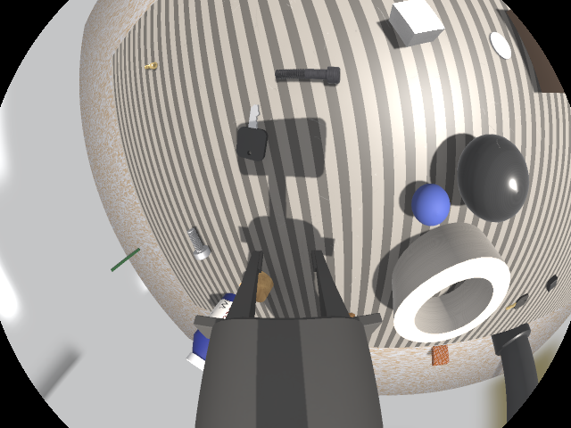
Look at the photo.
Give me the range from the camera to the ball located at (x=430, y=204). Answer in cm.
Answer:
roughly 9.5 cm
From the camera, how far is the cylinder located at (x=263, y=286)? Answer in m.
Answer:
roughly 0.206 m
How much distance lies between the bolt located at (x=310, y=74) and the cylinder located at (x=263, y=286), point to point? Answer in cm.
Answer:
roughly 20.9 cm
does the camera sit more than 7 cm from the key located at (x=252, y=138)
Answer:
yes
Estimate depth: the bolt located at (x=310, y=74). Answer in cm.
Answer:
roughly 10.2 cm
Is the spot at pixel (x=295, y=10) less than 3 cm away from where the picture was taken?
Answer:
no
